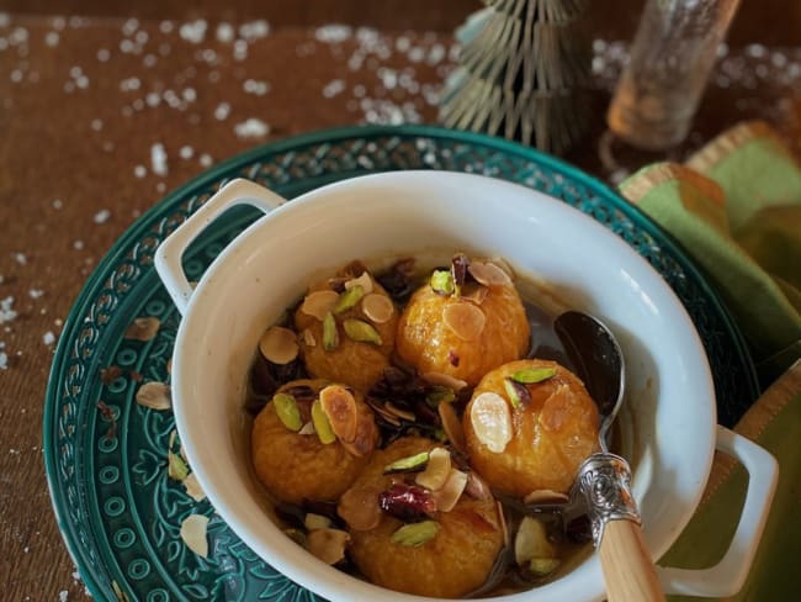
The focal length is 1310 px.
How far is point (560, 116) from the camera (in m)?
0.475
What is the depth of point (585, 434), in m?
0.347
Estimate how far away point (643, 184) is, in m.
0.422
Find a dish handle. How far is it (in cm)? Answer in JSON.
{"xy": [199, 226], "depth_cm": 35.7}
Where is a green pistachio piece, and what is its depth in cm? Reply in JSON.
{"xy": [415, 533], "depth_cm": 32.9}
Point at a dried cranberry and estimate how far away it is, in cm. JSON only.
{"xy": [407, 502], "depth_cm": 33.3}
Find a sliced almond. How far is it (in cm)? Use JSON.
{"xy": [491, 421], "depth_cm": 34.8}
